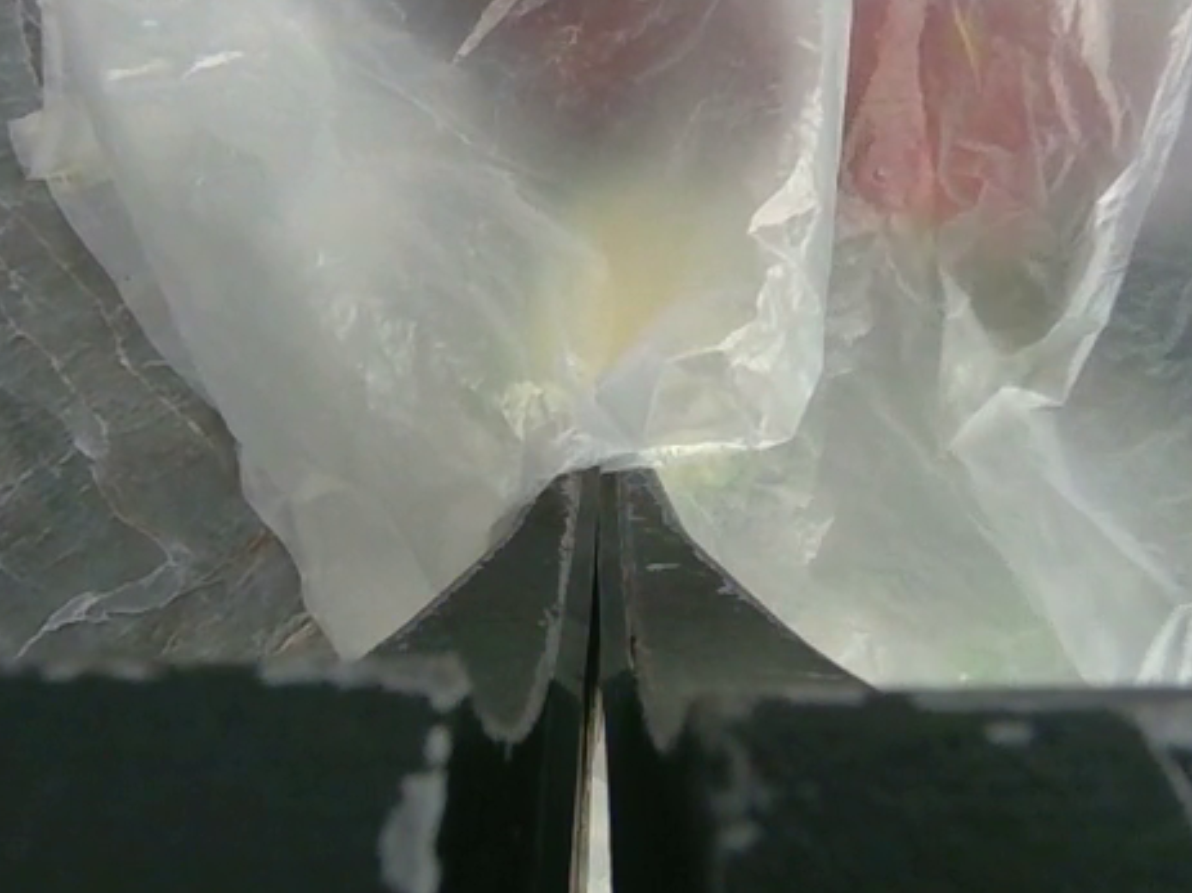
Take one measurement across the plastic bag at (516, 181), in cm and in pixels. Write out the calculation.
True size ≈ 12.4 cm
Edges: (52, 181), (835, 181)
Size in the image = 835 − 52 = 783 px
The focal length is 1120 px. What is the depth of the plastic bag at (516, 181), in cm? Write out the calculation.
Depth = focal length × true size ÷ size in the image = 1120 × 12.4 ÷ 783 = 17.7 cm
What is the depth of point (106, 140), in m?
0.152
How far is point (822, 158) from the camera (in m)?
0.197
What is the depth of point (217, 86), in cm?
16.3
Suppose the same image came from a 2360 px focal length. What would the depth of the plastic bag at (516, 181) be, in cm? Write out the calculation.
Depth = focal length × true size ÷ size in the image = 2360 × 12.4 ÷ 783 = 37.4 cm
